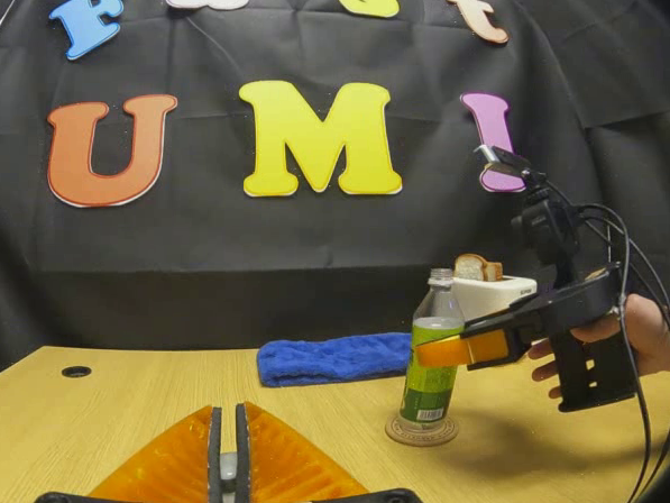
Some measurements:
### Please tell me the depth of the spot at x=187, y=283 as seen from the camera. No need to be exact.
From the lens, the spot at x=187, y=283 is about 62 cm away.

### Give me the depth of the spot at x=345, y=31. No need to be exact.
In camera coordinates, the spot at x=345, y=31 has a depth of 75 cm.

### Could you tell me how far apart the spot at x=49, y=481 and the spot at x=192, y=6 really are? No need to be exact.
Between the spot at x=49, y=481 and the spot at x=192, y=6, the distance is 109 cm.

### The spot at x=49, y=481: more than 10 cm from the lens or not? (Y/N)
Y

